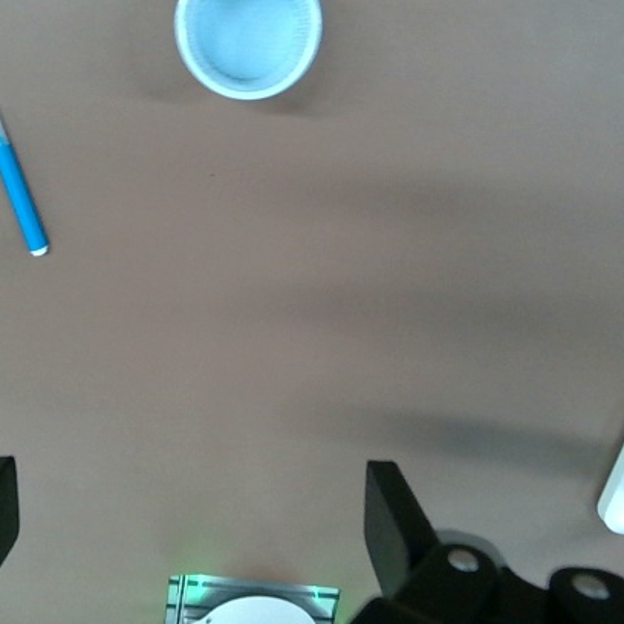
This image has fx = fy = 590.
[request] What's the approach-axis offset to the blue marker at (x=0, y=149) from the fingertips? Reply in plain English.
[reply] Along where the gripper points, the separation between its tips and the blue marker at (x=0, y=149) is 0.340 m.
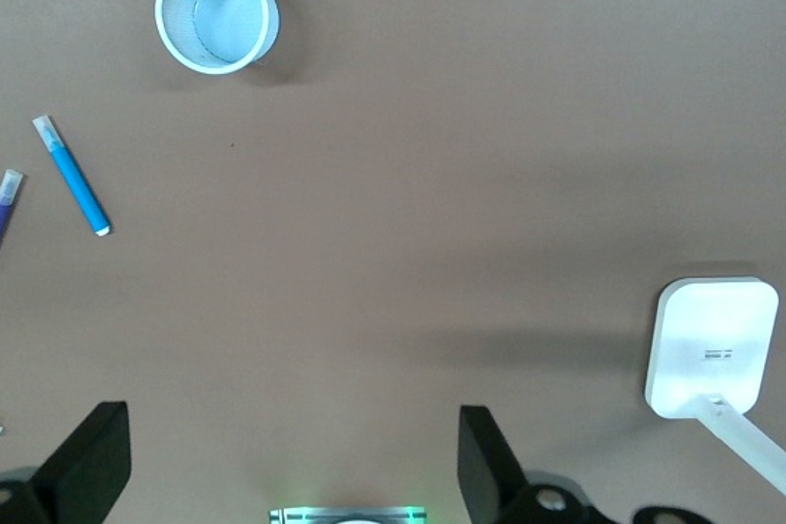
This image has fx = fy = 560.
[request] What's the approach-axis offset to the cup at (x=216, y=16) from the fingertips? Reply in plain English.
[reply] Along where the gripper points, the separation between its tips and the cup at (x=216, y=16) is 0.387 m.
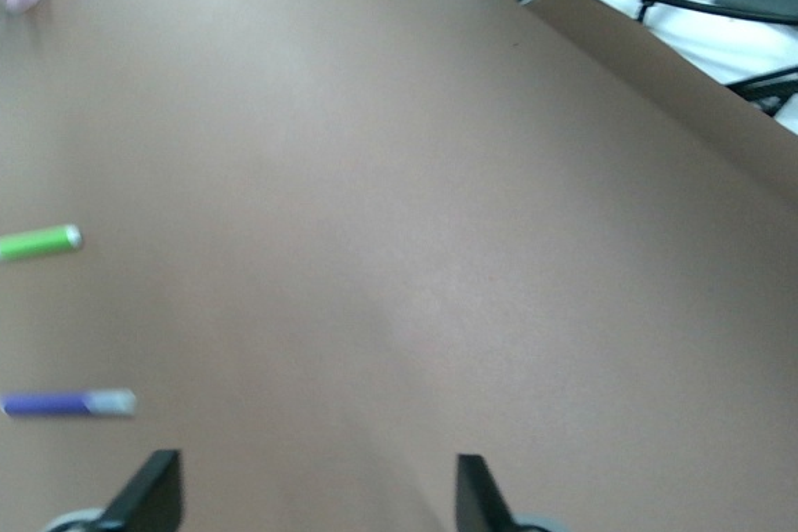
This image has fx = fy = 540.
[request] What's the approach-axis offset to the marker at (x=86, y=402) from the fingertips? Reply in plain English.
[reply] Along where the gripper points, the separation between its tips and the marker at (x=86, y=402) is 0.246 m.
